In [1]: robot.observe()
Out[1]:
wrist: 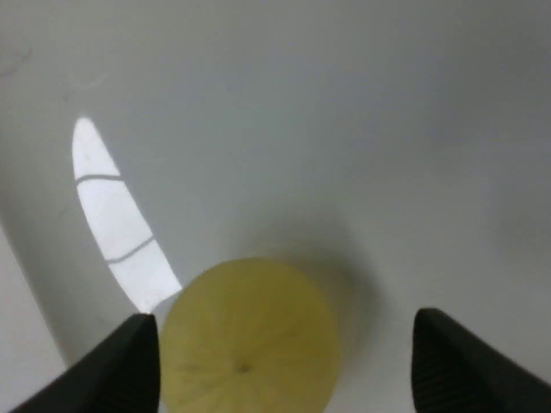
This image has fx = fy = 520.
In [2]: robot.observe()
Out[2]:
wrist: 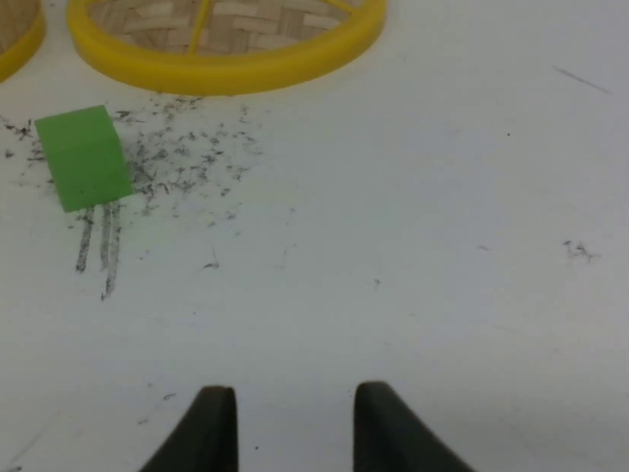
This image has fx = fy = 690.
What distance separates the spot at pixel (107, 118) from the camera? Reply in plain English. 33.2 centimetres, roughly.
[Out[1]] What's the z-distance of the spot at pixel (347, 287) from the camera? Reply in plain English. The spot at pixel (347, 287) sits about 17.5 centimetres away.
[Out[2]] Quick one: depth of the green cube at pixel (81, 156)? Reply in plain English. About 31.9 centimetres.
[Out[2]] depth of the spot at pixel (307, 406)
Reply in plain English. Looks like 25.0 centimetres.
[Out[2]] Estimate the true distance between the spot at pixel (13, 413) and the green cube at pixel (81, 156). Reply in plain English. I get 12.6 centimetres.
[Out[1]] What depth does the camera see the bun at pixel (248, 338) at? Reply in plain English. I'd estimate 14.7 centimetres.
